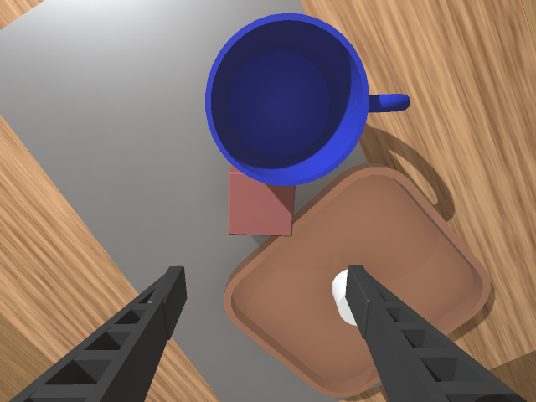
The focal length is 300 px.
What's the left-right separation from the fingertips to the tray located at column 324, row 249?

Best guess: 5.4 centimeters to the right.

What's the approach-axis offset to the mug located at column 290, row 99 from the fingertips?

The mug located at column 290, row 99 is 13.4 centimeters ahead.

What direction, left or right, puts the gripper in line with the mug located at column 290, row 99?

Right, that's it.

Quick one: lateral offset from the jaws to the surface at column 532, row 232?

24.9 centimeters to the right, more or less.

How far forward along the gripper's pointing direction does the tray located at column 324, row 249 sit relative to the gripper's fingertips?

The tray located at column 324, row 249: 13.7 centimeters.

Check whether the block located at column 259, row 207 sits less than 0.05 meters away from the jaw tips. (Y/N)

N

